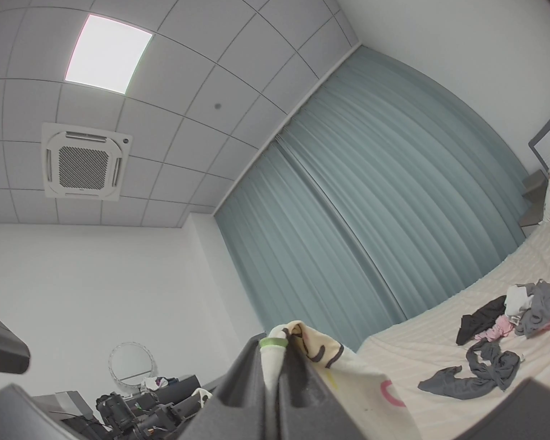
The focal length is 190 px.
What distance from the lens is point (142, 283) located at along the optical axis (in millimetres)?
1979

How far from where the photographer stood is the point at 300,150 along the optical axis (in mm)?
2193

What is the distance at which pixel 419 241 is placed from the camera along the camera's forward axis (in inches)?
53.43

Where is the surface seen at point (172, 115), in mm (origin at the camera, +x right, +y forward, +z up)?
(-1004, 1589, 1065)

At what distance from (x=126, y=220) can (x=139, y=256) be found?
579 mm

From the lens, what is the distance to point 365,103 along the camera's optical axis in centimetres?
171.5

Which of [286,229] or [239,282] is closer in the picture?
[286,229]

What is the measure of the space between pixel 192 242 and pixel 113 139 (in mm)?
1805

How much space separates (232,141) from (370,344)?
252.9 cm

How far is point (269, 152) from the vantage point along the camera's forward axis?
98.40 inches

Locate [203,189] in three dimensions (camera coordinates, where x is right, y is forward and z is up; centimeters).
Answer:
(-104.2, 261.2, 46.4)

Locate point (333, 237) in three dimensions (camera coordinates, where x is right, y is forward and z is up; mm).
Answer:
(599, 1852, -177)

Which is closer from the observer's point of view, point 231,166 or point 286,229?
point 286,229

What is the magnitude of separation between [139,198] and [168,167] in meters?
0.624

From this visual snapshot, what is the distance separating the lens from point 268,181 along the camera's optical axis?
2.465m

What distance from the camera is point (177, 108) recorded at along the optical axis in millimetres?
1560

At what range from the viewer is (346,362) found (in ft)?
0.271

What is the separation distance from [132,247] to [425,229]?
11.183ft

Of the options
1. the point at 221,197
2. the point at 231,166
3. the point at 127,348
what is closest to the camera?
the point at 127,348

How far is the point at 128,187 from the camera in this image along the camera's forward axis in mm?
1902

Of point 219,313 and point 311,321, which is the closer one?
point 311,321

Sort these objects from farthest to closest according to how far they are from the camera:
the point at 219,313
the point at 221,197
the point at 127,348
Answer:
1. the point at 221,197
2. the point at 219,313
3. the point at 127,348

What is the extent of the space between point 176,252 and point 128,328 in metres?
1.353
